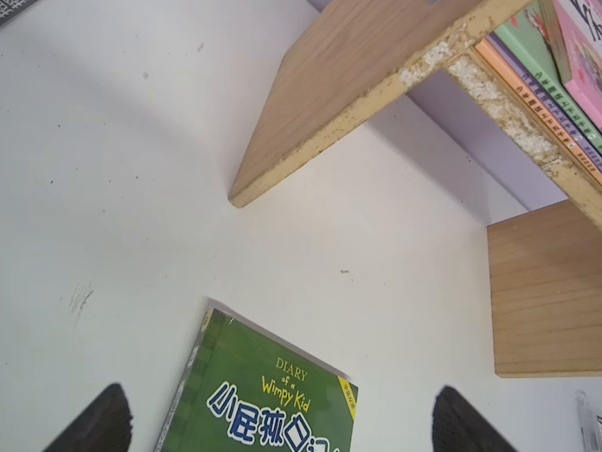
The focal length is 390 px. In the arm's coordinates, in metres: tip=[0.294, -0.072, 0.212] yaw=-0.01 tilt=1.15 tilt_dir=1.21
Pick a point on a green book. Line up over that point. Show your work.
Green book: pixel (521, 34)
Where the gripper would land: (83, 423)
Offset right in the image ~ 0.095 m
Offset up in the image ~ 0.140 m
Image right, in the arm's axes = (cos(yaw), sin(yaw)) = (cos(-0.01), sin(-0.01)) = (1.000, -0.010)
Image up, in the arm's axes = (-sin(yaw), cos(yaw)) = (0.010, 1.000)
Move = offset right * image right + offset up * image up = 0.095 * (1.000, -0.010) + 0.140 * (0.010, 1.000) = (0.096, 0.139) m
New position = tip + move = (0.294, -0.072) + (0.096, 0.139) = (0.390, 0.067) m
Length of the move = sqrt(0.096**2 + 0.139**2) = 0.169 m
Lined up to begin with (within 0.02 m)? 0.169 >= 0.02, so no
